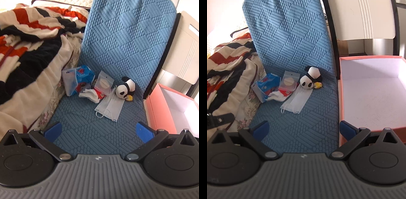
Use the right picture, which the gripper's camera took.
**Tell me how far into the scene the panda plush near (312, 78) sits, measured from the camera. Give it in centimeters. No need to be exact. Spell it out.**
Forty-eight centimetres.

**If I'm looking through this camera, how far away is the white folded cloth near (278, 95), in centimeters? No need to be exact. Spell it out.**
Forty-eight centimetres.

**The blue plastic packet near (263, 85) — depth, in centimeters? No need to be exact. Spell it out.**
Fifty centimetres.

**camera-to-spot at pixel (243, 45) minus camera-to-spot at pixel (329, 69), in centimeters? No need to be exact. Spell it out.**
Twelve centimetres.

